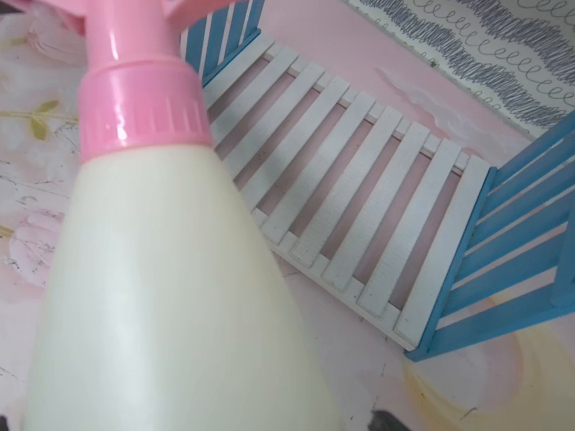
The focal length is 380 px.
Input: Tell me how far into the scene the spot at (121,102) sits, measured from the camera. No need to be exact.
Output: 7 cm
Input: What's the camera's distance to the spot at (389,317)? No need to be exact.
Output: 33 cm
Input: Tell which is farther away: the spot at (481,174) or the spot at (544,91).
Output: the spot at (544,91)
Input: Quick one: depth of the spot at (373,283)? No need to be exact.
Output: 34 cm
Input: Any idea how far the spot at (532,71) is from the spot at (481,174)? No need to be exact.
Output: 16 cm
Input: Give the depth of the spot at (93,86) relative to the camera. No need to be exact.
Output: 7 cm
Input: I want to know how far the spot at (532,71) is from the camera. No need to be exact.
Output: 51 cm
